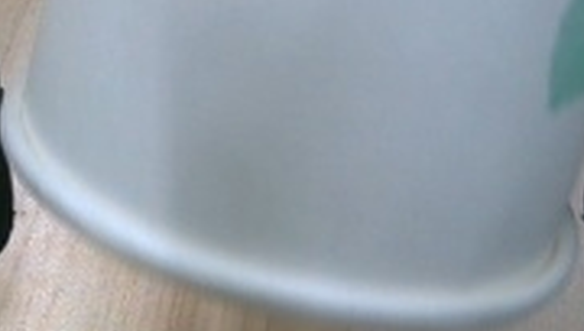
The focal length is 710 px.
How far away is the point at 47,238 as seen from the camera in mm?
167

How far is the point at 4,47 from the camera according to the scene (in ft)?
0.622

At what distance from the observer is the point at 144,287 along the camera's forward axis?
0.165 m

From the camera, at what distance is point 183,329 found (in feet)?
0.531

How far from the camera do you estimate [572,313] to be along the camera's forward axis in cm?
17.4

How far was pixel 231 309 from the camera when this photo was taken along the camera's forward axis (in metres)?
0.165
